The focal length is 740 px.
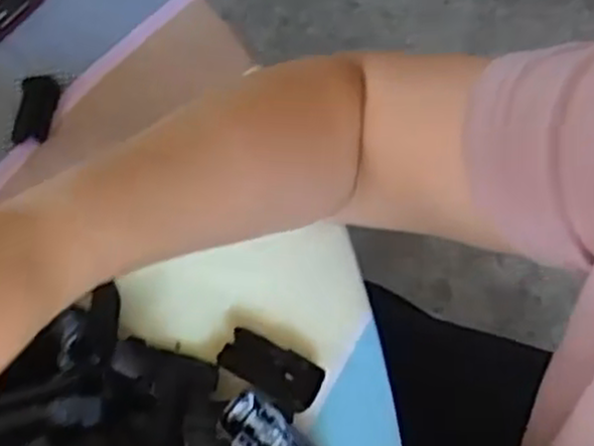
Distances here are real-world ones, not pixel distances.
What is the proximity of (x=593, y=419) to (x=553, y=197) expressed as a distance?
0.081 metres

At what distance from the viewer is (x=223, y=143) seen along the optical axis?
0.298 meters

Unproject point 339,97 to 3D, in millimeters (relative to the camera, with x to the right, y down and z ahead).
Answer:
(19, -58, 337)

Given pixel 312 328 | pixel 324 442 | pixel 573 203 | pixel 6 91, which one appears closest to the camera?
pixel 573 203

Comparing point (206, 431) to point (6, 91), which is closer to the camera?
point (206, 431)

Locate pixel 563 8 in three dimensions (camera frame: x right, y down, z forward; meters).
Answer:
(0.564, -0.460, 1.596)

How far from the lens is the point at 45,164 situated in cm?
41.3

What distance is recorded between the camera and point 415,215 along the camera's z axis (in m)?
0.357

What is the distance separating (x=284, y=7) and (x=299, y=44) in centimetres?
10.2

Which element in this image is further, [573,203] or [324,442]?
[324,442]

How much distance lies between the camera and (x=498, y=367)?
0.665 m

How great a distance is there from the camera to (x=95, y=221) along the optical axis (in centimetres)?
23.2

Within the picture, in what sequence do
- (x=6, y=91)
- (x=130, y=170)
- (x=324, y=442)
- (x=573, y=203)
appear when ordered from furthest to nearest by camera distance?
1. (x=6, y=91)
2. (x=324, y=442)
3. (x=573, y=203)
4. (x=130, y=170)

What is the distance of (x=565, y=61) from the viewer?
29.7 centimetres

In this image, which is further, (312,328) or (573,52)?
(312,328)

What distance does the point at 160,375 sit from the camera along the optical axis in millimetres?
315

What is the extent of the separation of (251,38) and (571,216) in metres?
1.422

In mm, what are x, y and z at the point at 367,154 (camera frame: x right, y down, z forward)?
(33, -33, 351)

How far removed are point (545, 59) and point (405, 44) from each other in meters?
1.280

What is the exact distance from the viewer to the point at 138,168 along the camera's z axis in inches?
10.04

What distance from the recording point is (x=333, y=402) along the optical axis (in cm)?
34.3

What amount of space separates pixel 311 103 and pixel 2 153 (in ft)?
0.663

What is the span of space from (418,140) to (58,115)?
215 millimetres
